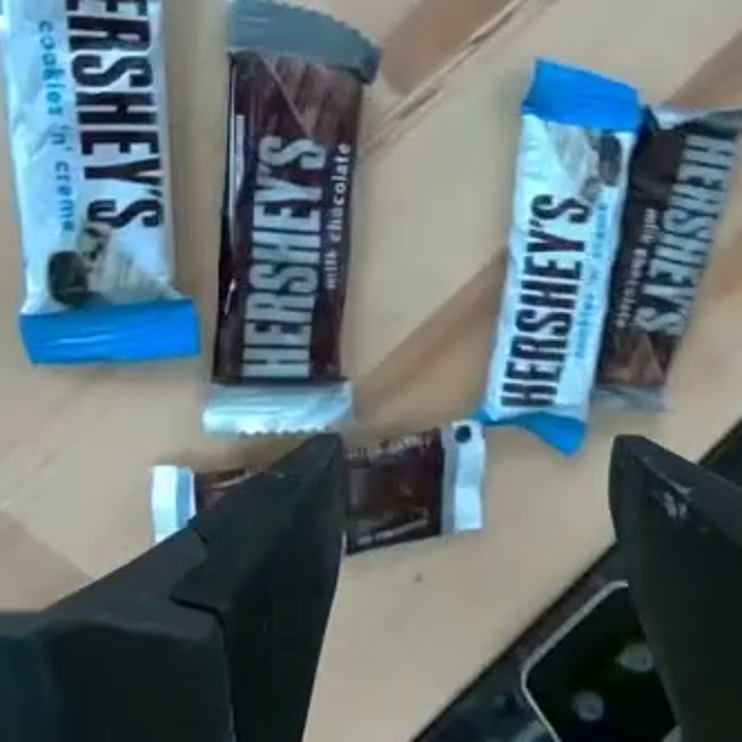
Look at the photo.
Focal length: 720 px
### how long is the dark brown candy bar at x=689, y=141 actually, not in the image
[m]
0.080

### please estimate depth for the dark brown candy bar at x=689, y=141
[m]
0.186

